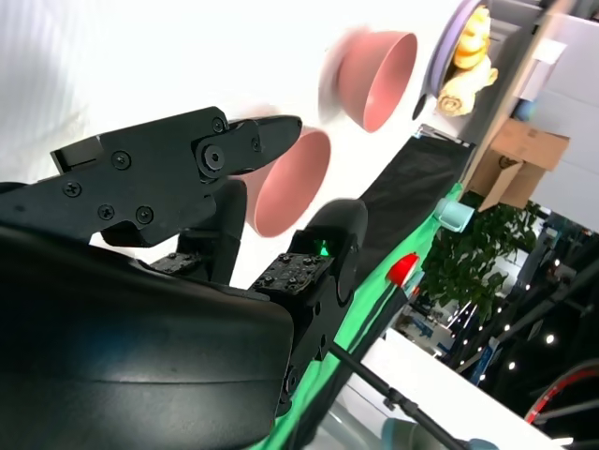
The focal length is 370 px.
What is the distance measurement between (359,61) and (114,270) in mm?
388

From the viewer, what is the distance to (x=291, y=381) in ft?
0.331

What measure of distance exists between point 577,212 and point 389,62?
221.6 cm

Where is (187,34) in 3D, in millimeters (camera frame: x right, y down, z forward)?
(-76, -129, 244)

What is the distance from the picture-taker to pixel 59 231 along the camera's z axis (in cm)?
6.6

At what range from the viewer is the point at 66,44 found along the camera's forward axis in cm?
18.9

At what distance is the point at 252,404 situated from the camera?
8.0 cm

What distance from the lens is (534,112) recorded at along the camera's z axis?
6.323 feet

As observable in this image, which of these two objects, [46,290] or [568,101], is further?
[568,101]

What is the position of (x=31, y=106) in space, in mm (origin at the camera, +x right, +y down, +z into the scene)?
(-141, -63, 190)

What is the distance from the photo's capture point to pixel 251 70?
1.030 ft

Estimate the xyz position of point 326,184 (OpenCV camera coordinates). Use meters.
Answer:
(0.039, -0.069, 0.591)

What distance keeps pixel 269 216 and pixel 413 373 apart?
6.051ft

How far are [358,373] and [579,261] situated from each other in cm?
556.9

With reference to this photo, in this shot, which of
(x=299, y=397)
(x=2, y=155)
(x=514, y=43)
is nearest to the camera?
(x=2, y=155)

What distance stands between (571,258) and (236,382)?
6.203 meters

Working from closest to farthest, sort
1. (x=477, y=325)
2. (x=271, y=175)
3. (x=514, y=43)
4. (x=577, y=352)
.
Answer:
(x=271, y=175) → (x=514, y=43) → (x=577, y=352) → (x=477, y=325)

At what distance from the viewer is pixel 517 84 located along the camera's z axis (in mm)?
1648

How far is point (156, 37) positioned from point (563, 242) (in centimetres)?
610.3

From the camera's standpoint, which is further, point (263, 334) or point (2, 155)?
point (2, 155)

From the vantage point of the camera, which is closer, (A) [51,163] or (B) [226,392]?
(B) [226,392]

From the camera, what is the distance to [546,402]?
4.976 m

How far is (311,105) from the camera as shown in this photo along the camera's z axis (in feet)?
1.402
